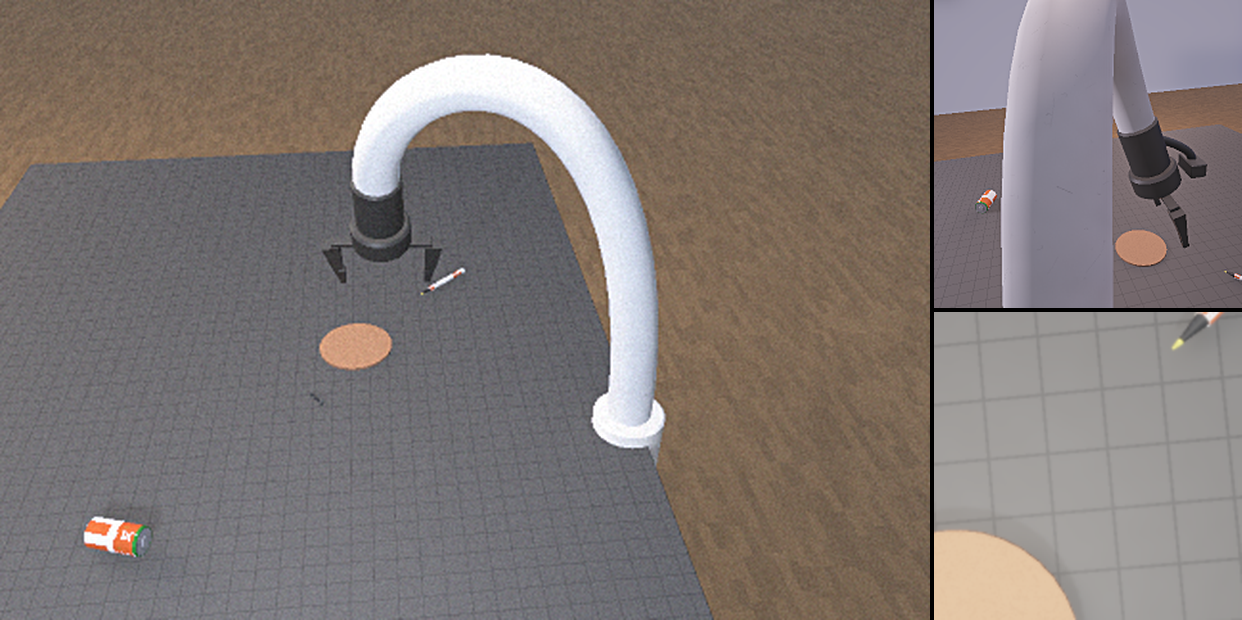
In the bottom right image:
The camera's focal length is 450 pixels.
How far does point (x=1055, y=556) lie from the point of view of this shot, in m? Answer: roughly 0.186 metres
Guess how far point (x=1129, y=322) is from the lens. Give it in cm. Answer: roughly 19.3 centimetres
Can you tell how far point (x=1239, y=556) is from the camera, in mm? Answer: roughly 190 millimetres
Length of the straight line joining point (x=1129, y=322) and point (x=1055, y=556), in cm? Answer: roughly 10.4 centimetres
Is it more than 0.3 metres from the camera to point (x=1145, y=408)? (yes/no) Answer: no
